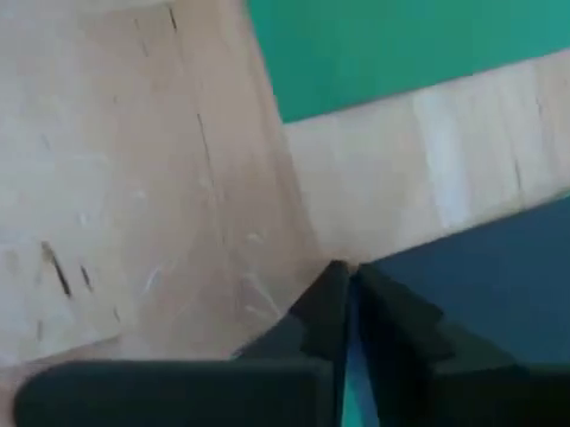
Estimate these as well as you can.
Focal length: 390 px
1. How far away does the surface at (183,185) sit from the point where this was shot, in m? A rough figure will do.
0.11m
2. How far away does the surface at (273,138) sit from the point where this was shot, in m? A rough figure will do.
0.11m
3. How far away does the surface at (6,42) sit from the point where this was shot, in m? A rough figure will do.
0.10m
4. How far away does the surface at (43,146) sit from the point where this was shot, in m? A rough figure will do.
0.10m
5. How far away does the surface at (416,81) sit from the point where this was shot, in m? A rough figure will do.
0.11m
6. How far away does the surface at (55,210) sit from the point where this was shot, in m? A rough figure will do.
0.10m
